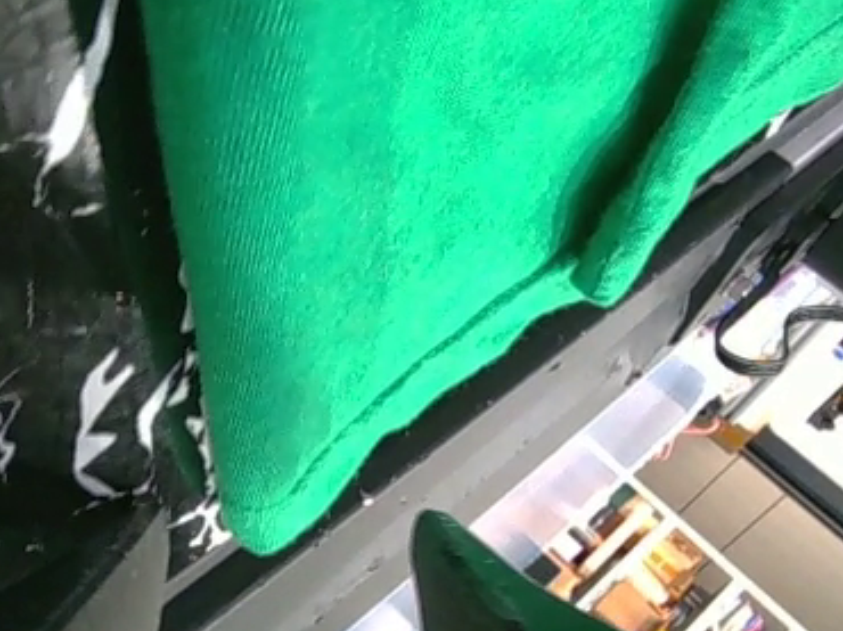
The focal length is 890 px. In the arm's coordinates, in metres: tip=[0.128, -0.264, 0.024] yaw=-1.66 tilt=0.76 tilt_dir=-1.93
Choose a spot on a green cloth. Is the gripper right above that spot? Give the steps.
Green cloth: pixel (452, 80)
Where the gripper would land: (256, 500)
Gap right in the picture ≈ 0.040 m
Gap up in the picture ≈ 0.063 m
Picture right, in the arm's axes = (cos(yaw), sin(yaw)) = (cos(-1.66), sin(-1.66)) = (-0.089, -0.996)
Picture up, in the arm's axes = (-sin(yaw), cos(yaw)) = (0.996, -0.089)
Move = gap right × picture right + gap up × picture up = 0.040 × (-0.089, -0.996) + 0.063 × (0.996, -0.089) = (0.059, -0.045) m
Goal = tip + move = (0.128, -0.264) + (0.059, -0.045) = (0.187, -0.309) m
Distance to move = √(0.059² + (-0.045)²) = 0.074 m
Lined up (within 0.02 m)? 0.074 ≥ 0.02, so no
